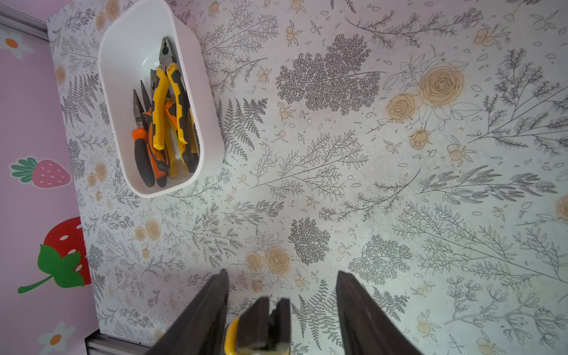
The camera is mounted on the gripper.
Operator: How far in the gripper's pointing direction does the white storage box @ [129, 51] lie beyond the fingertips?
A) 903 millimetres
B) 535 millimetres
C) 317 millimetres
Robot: C) 317 millimetres
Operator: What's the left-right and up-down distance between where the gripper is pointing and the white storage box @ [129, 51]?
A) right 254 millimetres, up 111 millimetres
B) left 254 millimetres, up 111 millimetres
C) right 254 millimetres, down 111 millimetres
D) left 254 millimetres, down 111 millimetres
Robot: B) left 254 millimetres, up 111 millimetres
